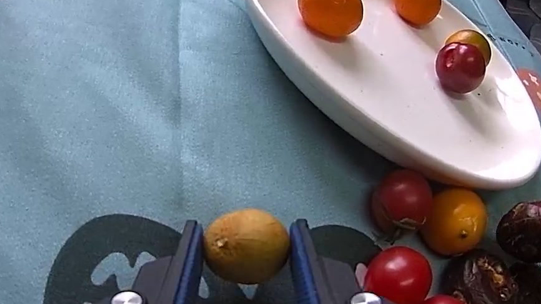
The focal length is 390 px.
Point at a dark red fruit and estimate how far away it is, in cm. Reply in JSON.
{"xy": [461, 67], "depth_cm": 24.1}
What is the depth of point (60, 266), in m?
0.113
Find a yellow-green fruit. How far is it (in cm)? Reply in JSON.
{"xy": [245, 245], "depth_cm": 11.0}
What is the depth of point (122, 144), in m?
0.152
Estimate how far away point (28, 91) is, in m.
0.148
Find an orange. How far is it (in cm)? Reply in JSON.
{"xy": [329, 2], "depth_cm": 22.6}
